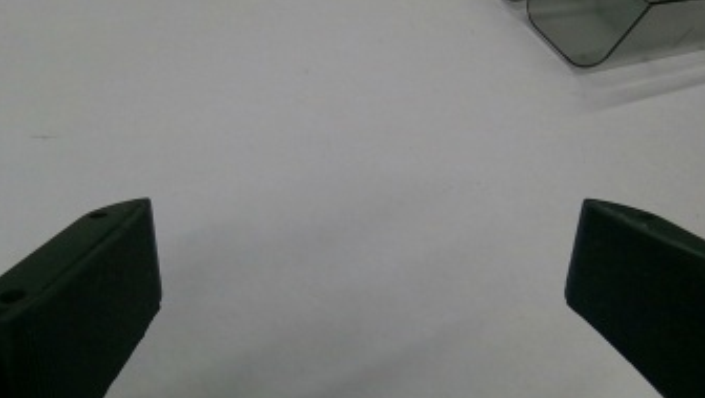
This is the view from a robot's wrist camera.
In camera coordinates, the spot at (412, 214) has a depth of 7 in.
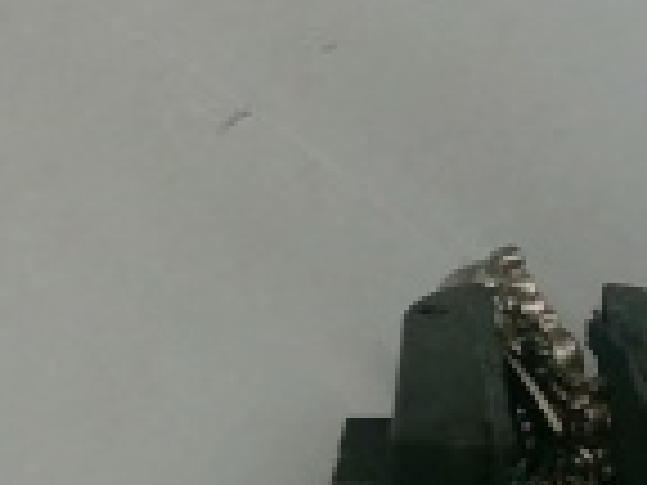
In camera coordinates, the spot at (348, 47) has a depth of 6 in.
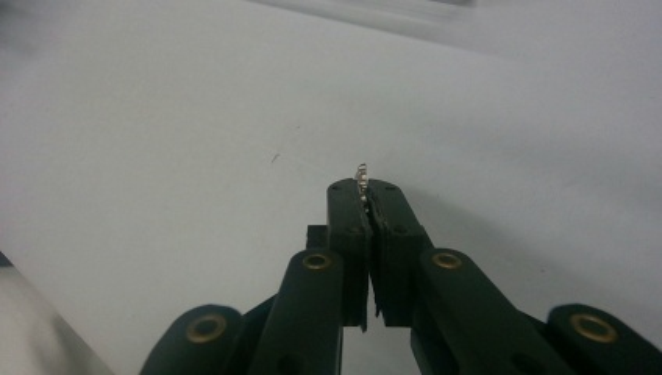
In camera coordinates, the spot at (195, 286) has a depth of 6 in.
